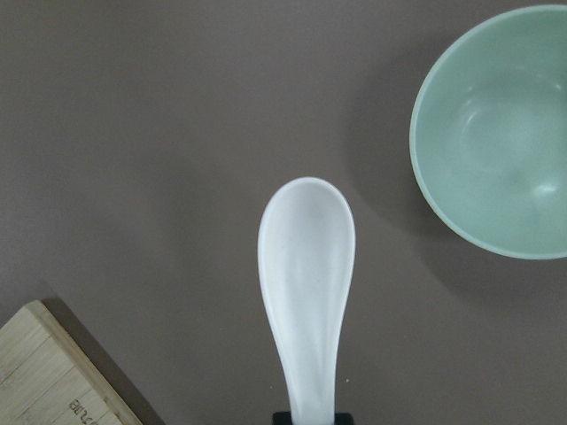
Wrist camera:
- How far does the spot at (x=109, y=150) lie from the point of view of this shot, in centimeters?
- 31.7cm.
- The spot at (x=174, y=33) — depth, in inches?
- 11.8in.
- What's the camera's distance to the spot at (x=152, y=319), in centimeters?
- 32.2cm.
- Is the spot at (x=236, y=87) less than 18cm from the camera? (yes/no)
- No.
